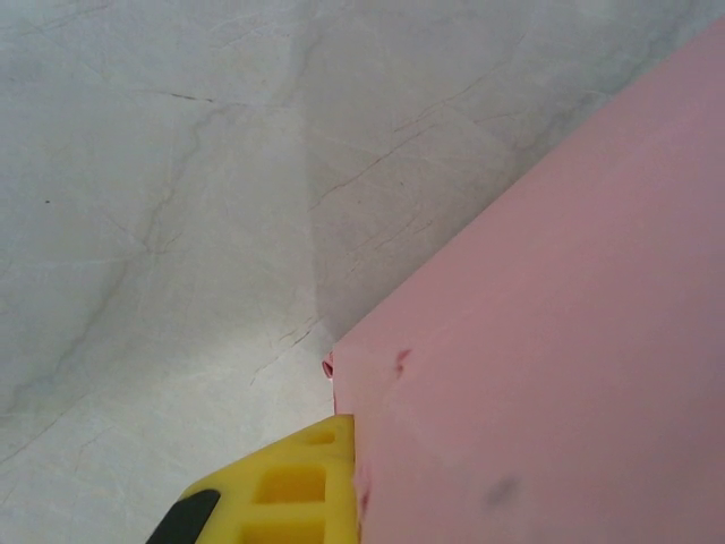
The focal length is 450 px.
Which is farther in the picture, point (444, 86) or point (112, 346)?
point (444, 86)

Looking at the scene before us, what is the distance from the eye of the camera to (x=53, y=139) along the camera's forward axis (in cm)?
18.0

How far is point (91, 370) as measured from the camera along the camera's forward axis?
0.17 meters

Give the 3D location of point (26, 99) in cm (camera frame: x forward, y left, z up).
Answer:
(18.0, 13.5, 7.1)

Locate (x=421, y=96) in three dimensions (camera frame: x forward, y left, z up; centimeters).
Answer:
(20.9, -3.1, 8.3)

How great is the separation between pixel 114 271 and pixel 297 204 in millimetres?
78

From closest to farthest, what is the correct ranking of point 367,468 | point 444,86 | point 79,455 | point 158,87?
point 367,468, point 79,455, point 158,87, point 444,86

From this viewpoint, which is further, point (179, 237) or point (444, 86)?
point (444, 86)

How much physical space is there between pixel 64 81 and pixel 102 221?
6.2 cm

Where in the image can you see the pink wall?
(544,374)

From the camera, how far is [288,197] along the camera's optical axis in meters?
0.19

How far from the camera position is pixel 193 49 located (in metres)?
0.19

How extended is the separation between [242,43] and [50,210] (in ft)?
0.35

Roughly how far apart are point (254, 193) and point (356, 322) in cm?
7.0

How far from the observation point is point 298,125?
0.20 meters

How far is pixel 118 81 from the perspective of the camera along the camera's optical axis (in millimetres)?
187

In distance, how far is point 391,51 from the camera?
0.686 feet

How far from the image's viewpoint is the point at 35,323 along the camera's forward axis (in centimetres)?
17.0
